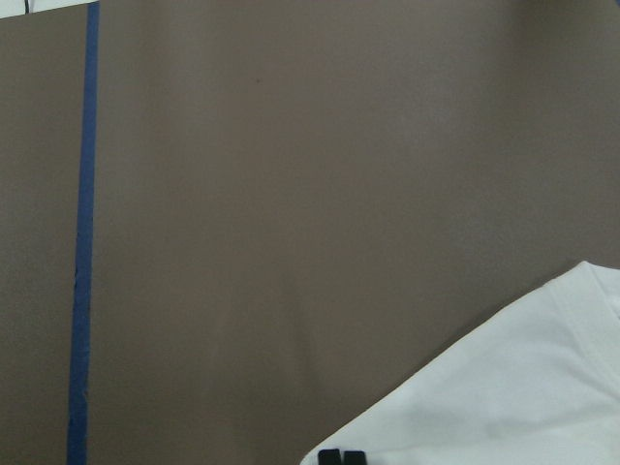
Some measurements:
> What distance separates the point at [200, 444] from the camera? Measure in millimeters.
I'd estimate 223 mm.
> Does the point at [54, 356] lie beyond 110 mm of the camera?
Yes.
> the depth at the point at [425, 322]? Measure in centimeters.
24.2 cm.
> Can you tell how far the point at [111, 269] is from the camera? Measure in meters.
The camera is 0.265 m from the point at [111, 269].
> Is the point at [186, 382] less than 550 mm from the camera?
Yes.
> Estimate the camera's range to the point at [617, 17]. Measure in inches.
The point at [617, 17] sits about 12.9 in away.
